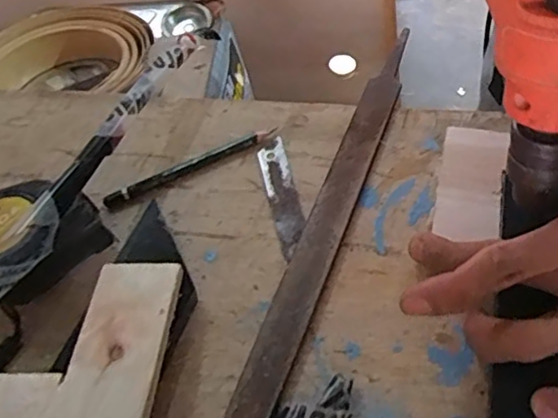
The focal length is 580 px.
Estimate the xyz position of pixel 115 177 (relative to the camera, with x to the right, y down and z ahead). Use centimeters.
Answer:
(-9.7, -2.3, 39.8)

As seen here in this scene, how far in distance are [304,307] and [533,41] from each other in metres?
0.180

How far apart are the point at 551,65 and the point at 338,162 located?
17.3 centimetres

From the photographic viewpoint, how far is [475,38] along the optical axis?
1.500m

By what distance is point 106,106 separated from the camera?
0.439 meters

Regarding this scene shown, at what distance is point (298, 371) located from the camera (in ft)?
0.995

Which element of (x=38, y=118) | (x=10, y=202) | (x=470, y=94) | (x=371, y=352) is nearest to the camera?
(x=371, y=352)

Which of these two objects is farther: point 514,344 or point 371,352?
point 371,352

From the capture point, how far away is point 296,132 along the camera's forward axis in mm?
388

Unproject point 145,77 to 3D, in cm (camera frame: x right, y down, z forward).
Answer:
(-8.2, -8.7, 39.1)

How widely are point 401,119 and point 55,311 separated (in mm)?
223

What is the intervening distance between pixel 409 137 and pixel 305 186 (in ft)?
0.241

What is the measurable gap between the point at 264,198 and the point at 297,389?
11.5cm

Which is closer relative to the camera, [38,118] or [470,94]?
[38,118]

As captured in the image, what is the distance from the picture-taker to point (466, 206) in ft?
1.046

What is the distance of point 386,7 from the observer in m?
1.152

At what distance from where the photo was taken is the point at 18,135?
43.8 centimetres

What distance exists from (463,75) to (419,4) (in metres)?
0.304

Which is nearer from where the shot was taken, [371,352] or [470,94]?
[371,352]

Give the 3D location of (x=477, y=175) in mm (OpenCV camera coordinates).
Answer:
(118, -19, 328)

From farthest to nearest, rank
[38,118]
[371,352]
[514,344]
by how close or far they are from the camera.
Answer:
[38,118] > [371,352] > [514,344]

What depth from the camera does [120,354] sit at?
300mm

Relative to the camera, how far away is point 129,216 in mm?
378
